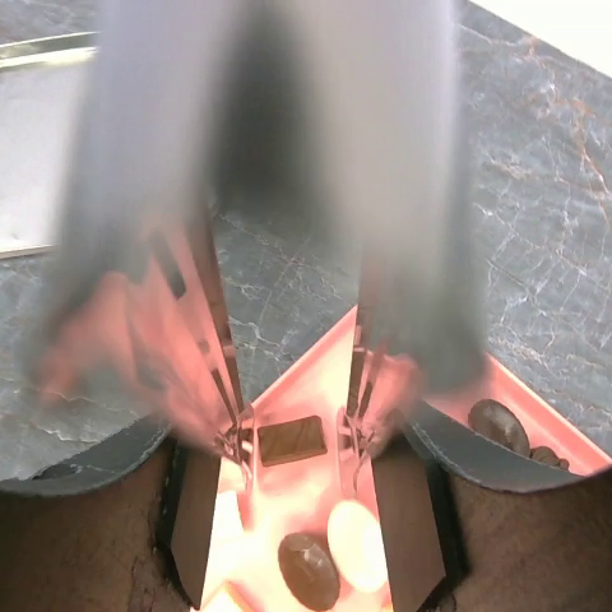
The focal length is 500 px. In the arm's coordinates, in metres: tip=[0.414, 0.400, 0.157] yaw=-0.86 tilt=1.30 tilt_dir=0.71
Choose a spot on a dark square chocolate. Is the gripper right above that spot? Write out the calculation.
Dark square chocolate: pixel (290, 437)
Spot straight below the gripper: (300, 445)
Offset right in the image ≈ -0.005 m
Offset up in the image ≈ 0.004 m
Image right, in the arm's axes = (cos(yaw), sin(yaw)) = (cos(-0.86), sin(-0.86)) = (0.652, -0.758)
Image up, in the arm's axes = (-sin(yaw), cos(yaw)) = (0.758, 0.652)
Move = offset right × image right + offset up × image up = -0.005 × (0.652, -0.758) + 0.004 × (0.758, 0.652) = (0.000, 0.006) m
Goal = tip + move = (0.414, 0.400) + (0.000, 0.006) = (0.414, 0.406) m
Distance to move = √(0.000² + 0.006²) = 0.006 m
Lined up (within 0.02 m)? 0.006 < 0.02, so yes
